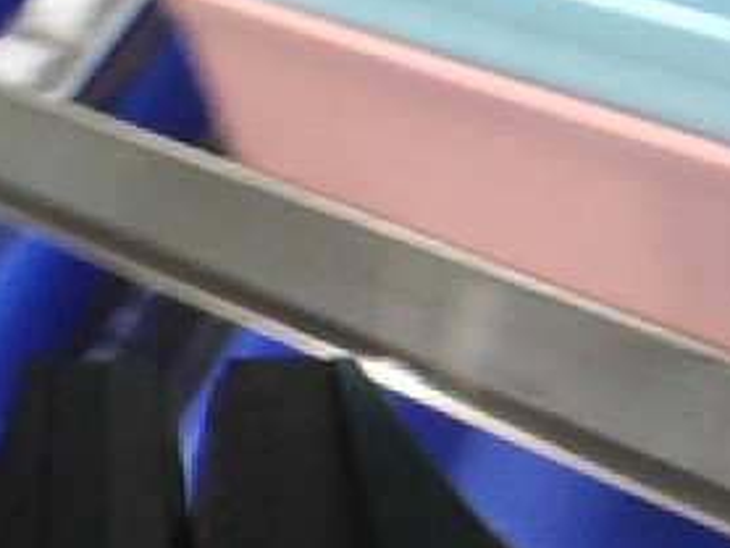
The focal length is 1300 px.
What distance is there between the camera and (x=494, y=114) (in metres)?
0.279

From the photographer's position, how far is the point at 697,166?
0.864ft

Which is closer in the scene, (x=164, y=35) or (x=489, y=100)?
(x=489, y=100)

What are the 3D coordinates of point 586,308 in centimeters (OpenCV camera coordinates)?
(5.3, 0.8, 33.1)

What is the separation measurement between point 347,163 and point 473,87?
0.067 meters

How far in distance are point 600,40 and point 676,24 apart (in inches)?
0.68

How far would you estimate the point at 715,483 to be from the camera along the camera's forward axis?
1.241 ft

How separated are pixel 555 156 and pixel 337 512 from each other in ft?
0.651

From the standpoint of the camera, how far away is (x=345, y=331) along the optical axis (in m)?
0.419

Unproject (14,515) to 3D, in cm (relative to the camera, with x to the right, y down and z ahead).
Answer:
(-2.4, 1.7, 9.1)

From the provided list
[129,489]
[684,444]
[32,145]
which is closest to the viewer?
[129,489]

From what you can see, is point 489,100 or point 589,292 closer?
point 489,100

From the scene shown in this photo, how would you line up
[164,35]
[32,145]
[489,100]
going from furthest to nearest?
[164,35]
[32,145]
[489,100]

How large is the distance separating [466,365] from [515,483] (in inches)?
19.92

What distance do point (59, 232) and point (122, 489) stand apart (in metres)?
0.392

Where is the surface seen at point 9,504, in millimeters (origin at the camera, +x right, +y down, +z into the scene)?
(-25, 16, 92)

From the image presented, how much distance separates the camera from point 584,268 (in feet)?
1.058

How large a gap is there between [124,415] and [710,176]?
18.5 centimetres

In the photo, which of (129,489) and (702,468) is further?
(702,468)

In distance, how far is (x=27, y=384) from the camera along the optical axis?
0.350ft

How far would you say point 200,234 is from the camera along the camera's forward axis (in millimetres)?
408

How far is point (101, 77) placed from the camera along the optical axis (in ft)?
1.420

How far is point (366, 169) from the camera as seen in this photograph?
1.088 feet
